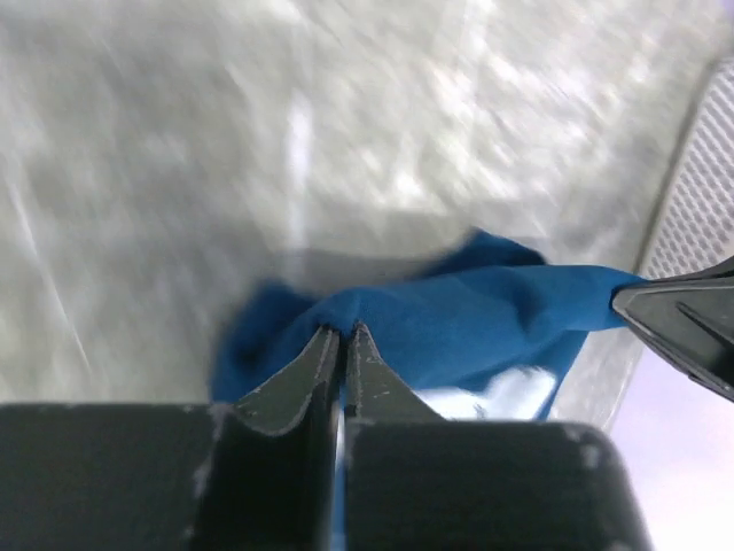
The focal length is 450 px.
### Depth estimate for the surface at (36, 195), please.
12.8 centimetres

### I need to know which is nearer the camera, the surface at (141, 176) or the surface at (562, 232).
the surface at (141, 176)

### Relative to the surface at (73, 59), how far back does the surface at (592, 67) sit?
17.5 centimetres

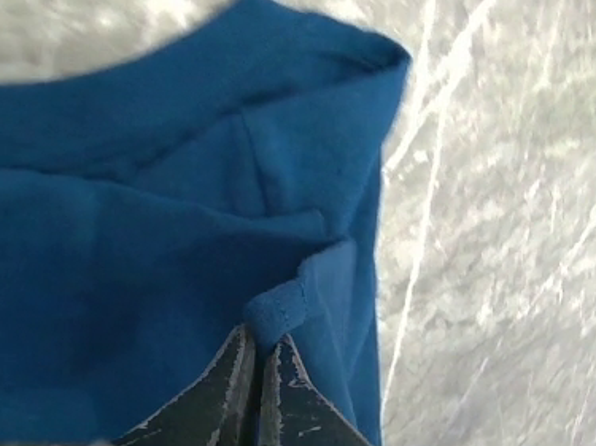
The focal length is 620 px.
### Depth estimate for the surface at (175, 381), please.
19.5 centimetres

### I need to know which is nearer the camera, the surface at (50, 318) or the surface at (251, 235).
the surface at (50, 318)

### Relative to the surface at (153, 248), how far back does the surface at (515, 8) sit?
13.5 centimetres

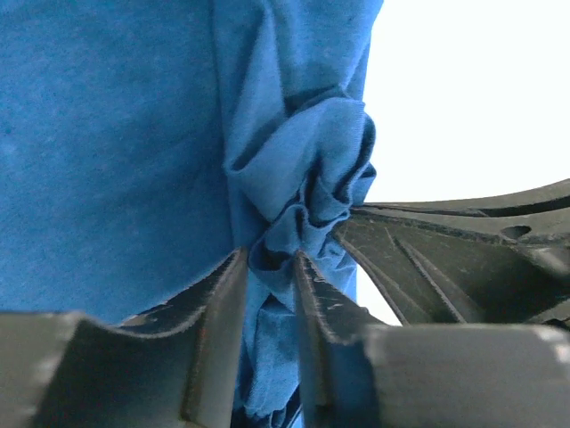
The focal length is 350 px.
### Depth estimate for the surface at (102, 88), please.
10.5 centimetres

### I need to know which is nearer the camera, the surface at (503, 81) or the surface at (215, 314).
the surface at (215, 314)

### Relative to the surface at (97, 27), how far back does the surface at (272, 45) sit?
2.0 centimetres

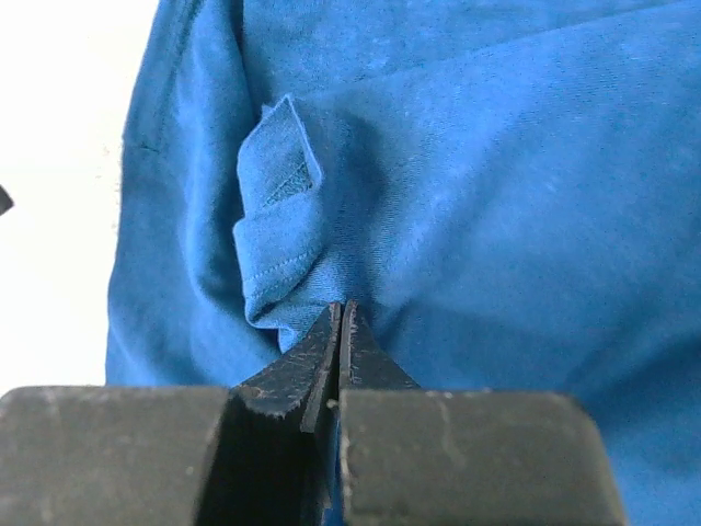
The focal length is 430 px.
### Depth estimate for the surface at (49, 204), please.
25.5 centimetres

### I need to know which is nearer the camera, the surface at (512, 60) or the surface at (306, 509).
the surface at (306, 509)

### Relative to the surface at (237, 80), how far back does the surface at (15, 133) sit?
9.7 centimetres

